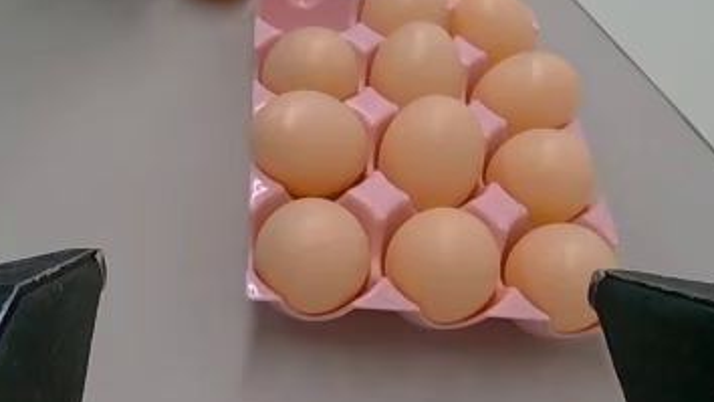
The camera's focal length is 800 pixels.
Q: Estimate the egg at [442, 257]'s real width, not how big it looks in the image.
A) 0.081 m
B) 0.038 m
A: B
Q: Camera-to-egg at [442, 257] range?
A) 0.903 m
B) 0.261 m
C) 0.140 m
D) 0.485 m
A: B
